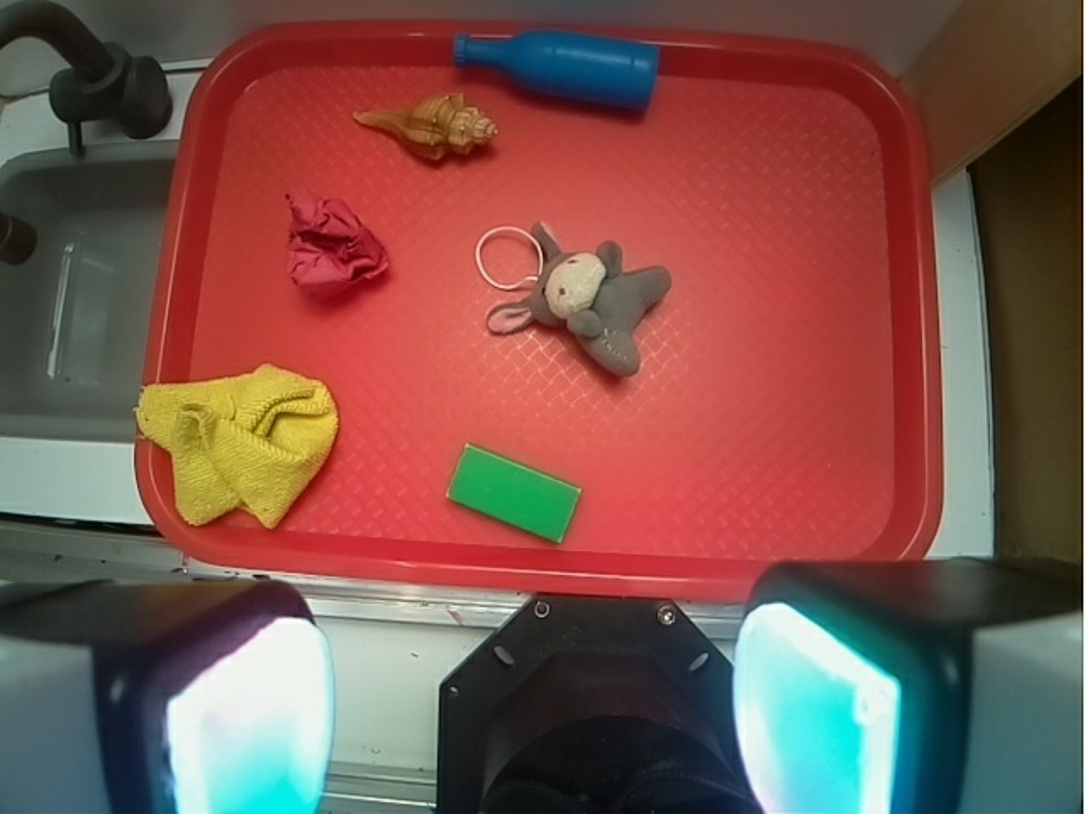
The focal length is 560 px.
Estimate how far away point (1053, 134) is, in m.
0.246
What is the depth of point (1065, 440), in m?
0.251
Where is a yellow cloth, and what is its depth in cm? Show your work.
Position in the image: (238, 438)
Edges: (172, 463), (336, 434)
Apparent size = √((336 - 172)² + (463 - 434)²) = 167 px
Real size ≈ 8.1 cm
Distance = focal length · real size / apparent size = 560 · 8.1 / 167 = 27.2 cm
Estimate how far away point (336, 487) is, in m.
0.294
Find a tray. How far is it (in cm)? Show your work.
Position in the image: (762, 460)
Edges: (157, 286), (936, 330)
Apparent size = √((936 - 157)² + (330 - 286)²) = 780 px
Real size ≈ 42.0 cm
Distance = focal length · real size / apparent size = 560 · 42.0 / 780 = 30.2 cm
